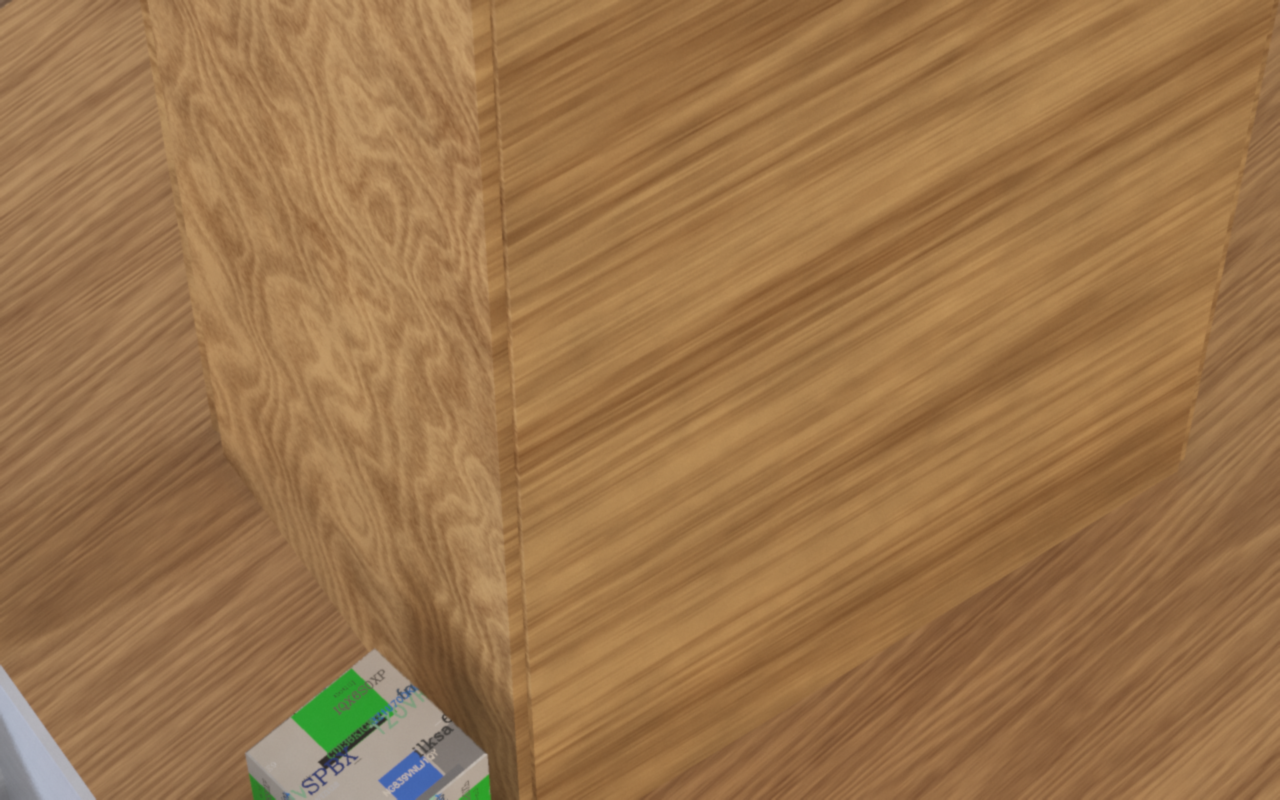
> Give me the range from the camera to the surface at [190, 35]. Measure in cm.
161 centimeters from the camera.
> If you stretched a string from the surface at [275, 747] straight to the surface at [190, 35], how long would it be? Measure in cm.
Around 30 centimeters, point to point.
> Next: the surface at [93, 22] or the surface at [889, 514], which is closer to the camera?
The surface at [889, 514].
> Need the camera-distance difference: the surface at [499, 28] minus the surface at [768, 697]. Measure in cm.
Approximately -52 centimeters.
